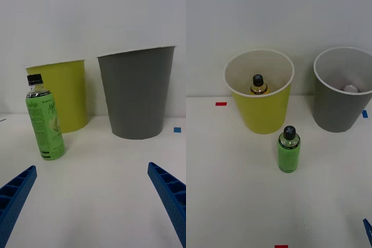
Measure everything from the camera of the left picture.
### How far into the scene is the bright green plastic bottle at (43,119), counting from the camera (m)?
approx. 0.339 meters

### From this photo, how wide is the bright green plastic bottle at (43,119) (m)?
approx. 0.061 meters

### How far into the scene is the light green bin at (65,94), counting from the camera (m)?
approx. 0.476 meters

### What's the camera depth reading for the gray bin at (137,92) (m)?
approx. 0.371 meters

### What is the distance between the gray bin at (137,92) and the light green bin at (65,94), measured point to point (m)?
approx. 0.222 meters

